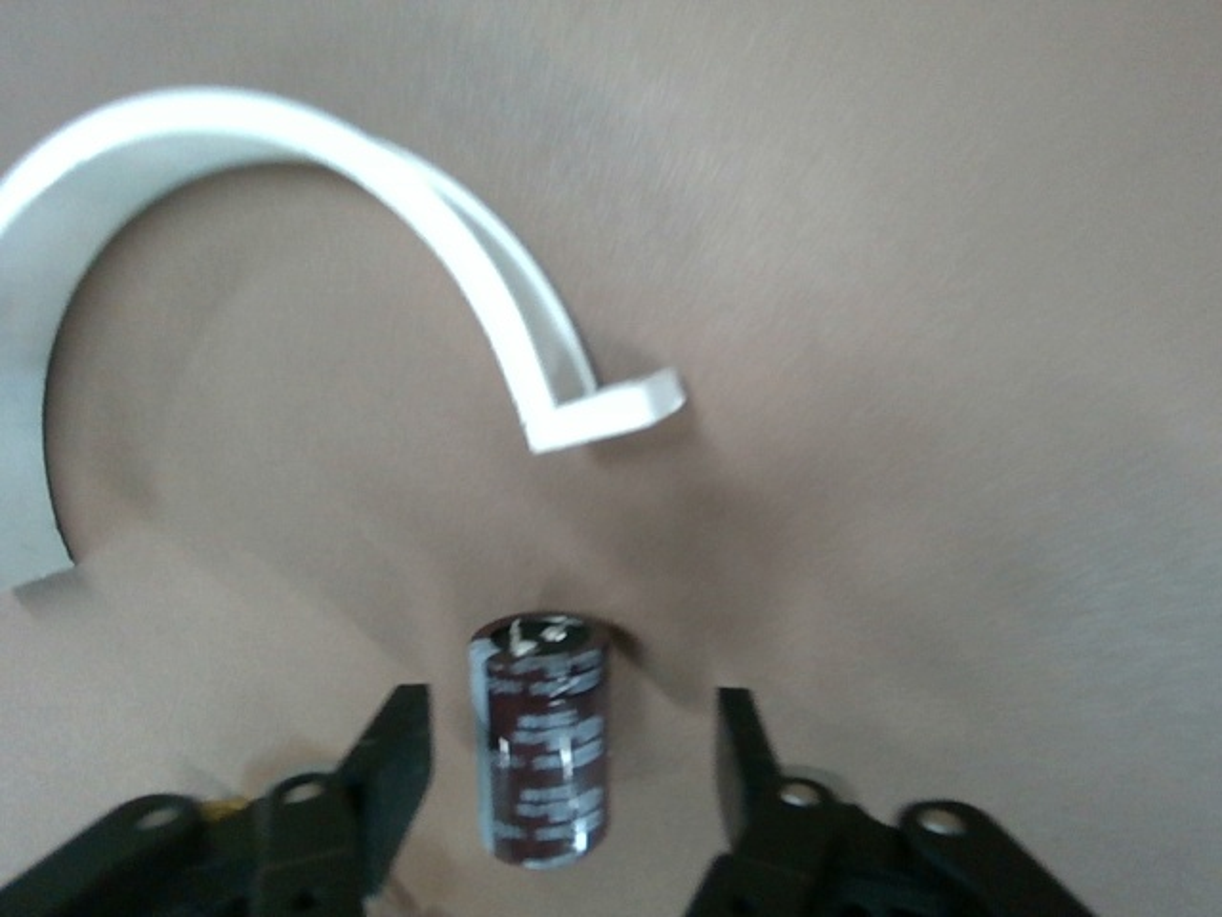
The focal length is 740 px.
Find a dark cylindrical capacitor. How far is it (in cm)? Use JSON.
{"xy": [541, 660], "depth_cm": 15.3}
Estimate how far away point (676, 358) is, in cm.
15.5
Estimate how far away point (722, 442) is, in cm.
15.6
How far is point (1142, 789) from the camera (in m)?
0.150
